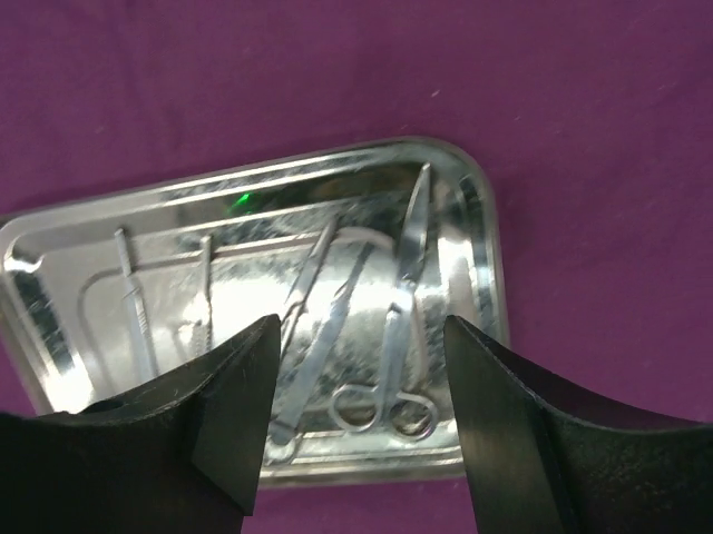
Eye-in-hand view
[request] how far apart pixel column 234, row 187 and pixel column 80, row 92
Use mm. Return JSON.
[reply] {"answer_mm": 78}
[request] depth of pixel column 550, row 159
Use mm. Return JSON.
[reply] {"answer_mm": 174}
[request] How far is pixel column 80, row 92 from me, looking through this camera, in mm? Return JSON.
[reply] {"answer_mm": 188}
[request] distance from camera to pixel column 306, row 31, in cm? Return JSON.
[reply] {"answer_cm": 17.0}
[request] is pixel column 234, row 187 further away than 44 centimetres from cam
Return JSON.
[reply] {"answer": false}
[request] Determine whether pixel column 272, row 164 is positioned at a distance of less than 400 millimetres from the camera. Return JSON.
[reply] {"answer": true}
